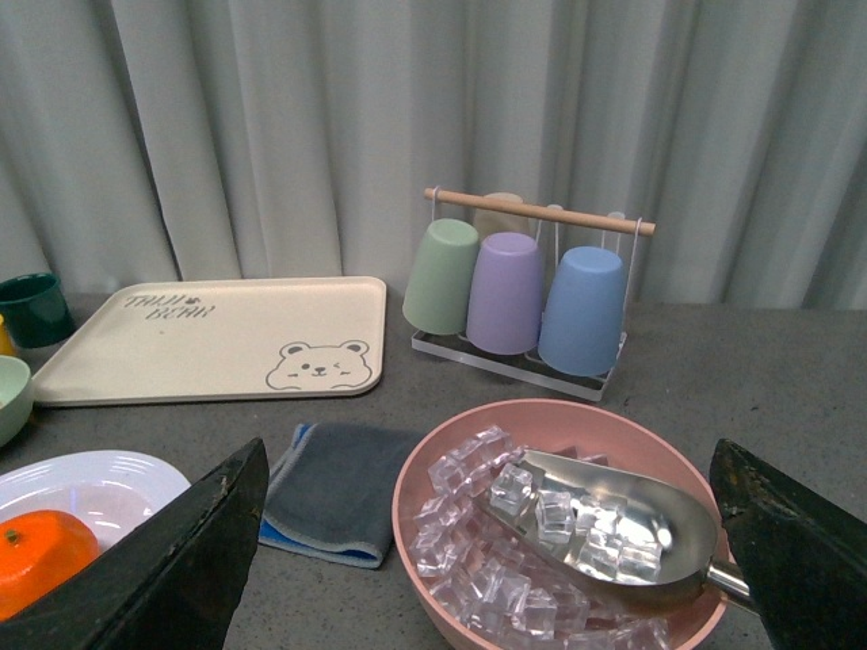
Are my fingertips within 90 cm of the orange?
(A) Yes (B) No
A
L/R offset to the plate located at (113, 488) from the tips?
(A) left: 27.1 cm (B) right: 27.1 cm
A
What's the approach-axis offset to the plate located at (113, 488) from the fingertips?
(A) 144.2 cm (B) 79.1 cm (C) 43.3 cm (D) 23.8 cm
D
